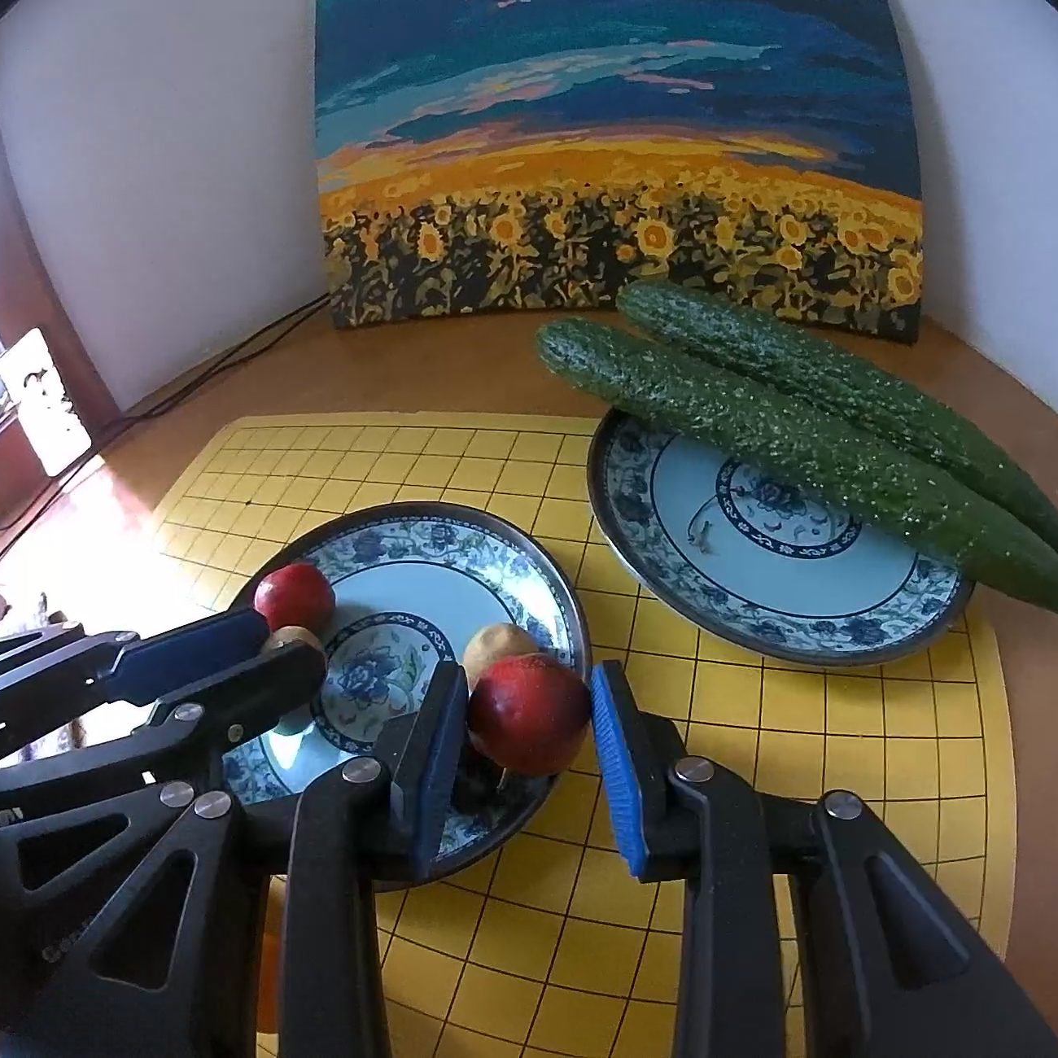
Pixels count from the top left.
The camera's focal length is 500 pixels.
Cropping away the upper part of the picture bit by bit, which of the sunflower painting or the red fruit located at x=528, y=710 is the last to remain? The red fruit.
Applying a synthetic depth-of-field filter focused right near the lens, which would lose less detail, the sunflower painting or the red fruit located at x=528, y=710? The red fruit.
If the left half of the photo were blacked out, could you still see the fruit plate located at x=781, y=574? Yes.
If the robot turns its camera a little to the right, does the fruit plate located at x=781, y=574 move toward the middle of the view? Yes.
